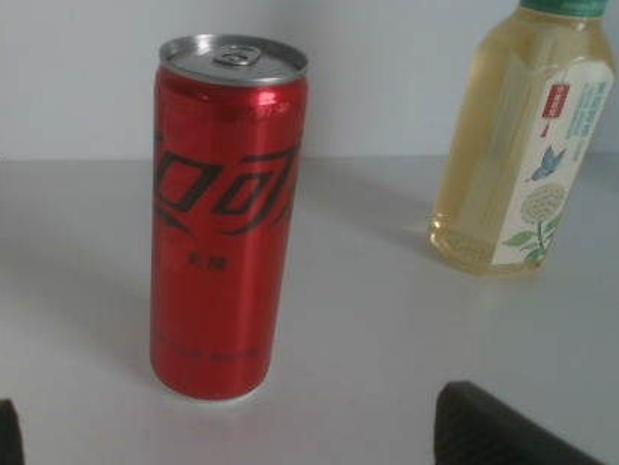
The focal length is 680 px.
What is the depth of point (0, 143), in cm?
53.4
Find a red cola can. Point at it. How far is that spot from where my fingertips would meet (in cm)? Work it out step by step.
Where the fingertips would meet: at (232, 444), depth ≈ 11.9 cm
Red cola can: at (231, 80), depth ≈ 22.1 cm
Ahead = object depth - fingertip depth = 22.1 - 11.9 = 10.2 cm
Right of the fingertips ≈ 0.3 cm
Down from the fingertips ≈ -9.2 cm
Straight-line distance = √(ahead² + right² + down²) = √(10.2² + 0.3² + (-9.2)²) = 13.7 cm
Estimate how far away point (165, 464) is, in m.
0.280
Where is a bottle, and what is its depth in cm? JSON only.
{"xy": [544, 65], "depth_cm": 35.8}
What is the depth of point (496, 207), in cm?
40.2
